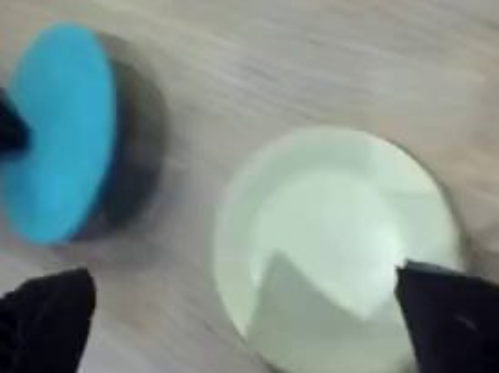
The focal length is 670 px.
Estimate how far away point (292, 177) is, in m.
0.313
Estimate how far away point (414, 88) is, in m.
0.297
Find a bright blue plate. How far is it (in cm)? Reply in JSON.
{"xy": [53, 175], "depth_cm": 34.9}
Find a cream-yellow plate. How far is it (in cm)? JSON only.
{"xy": [336, 211], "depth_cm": 30.4}
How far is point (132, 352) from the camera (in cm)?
35.4
